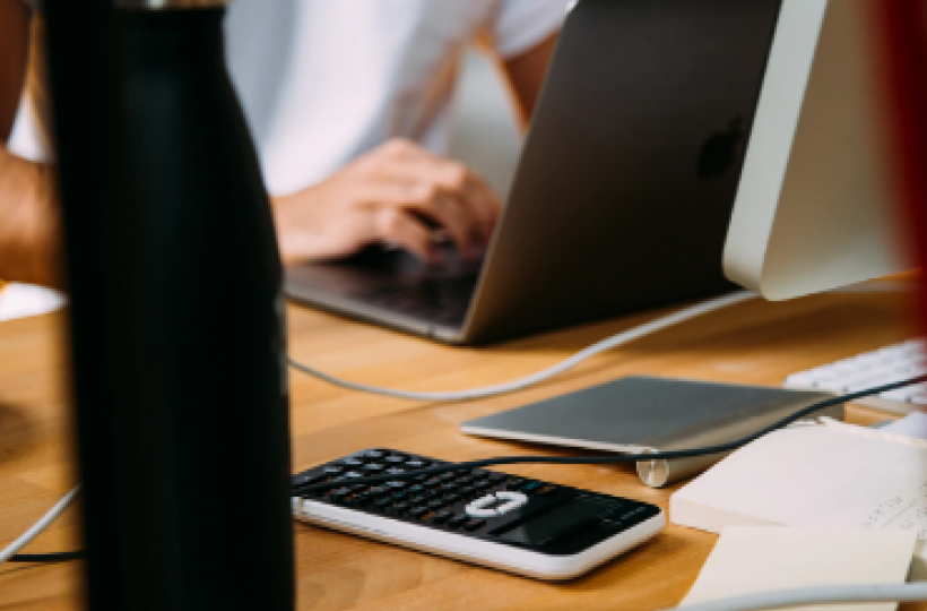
<question>The calculator @ x=476, y=513 is how far from the camera?</question>
<answer>66.1 cm.</answer>
